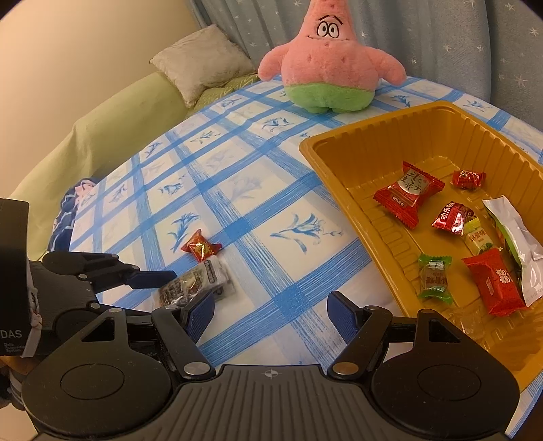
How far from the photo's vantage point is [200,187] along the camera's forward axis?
1.246 feet

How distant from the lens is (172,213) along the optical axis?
0.359 metres

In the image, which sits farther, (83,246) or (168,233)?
(83,246)

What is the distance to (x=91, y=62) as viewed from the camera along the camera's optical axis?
3.070 feet

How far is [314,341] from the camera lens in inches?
7.50

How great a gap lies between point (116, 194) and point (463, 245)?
0.604 m

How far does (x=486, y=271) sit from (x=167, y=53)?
1515mm

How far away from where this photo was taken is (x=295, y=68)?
0.343 meters

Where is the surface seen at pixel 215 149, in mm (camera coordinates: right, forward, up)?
(-102, 447, 159)

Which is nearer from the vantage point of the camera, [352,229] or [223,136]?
[352,229]

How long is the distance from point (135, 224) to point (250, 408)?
0.400m

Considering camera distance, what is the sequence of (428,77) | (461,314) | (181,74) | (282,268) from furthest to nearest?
1. (181,74)
2. (428,77)
3. (282,268)
4. (461,314)

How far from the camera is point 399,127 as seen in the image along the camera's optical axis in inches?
9.58

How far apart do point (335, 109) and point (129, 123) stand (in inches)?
47.26

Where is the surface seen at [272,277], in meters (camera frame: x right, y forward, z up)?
(0.002, 0.242, -0.041)

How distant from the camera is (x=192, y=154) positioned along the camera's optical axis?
0.467m

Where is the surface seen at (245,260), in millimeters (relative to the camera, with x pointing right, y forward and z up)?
(-26, 265, -26)

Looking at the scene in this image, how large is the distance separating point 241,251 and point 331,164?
135mm

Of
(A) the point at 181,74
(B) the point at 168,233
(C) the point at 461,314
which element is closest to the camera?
(C) the point at 461,314

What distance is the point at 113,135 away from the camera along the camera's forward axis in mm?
1107

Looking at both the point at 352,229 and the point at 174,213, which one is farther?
the point at 174,213

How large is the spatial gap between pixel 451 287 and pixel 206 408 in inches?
8.26

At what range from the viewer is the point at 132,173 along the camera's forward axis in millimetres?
512
